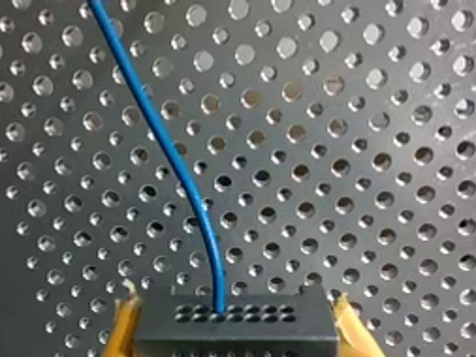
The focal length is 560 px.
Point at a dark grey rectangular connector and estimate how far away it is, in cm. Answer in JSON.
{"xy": [264, 342], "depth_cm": 11.7}
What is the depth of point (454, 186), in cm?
28.6
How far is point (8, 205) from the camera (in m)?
0.30
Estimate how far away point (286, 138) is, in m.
0.28
